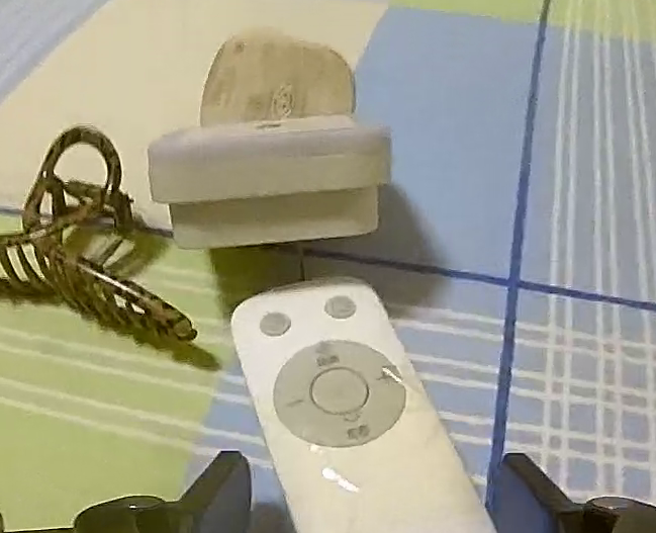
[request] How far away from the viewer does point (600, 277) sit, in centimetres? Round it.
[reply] Roughly 23 centimetres
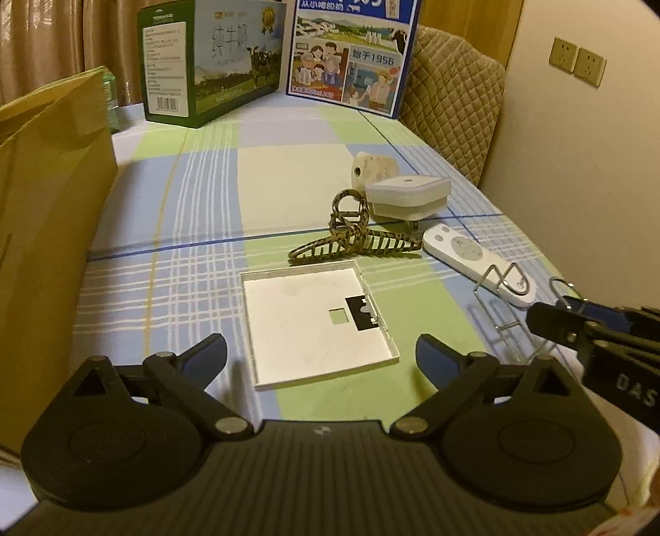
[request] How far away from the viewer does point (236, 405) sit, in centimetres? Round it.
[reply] Roughly 15 centimetres
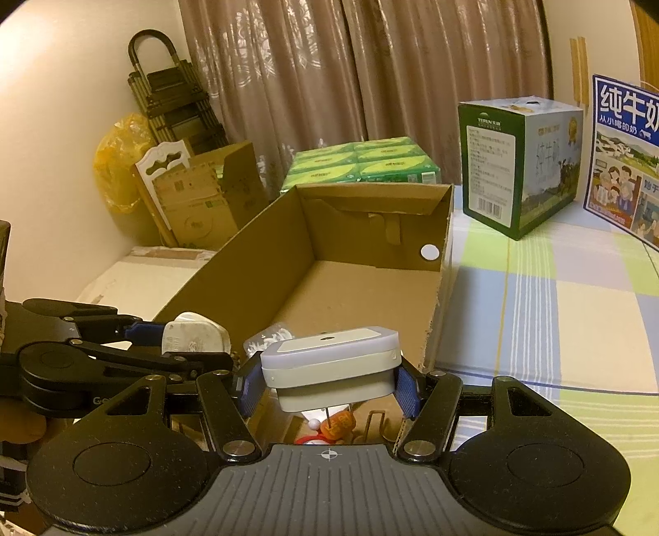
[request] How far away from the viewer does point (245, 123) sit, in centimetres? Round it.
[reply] Roughly 159 centimetres
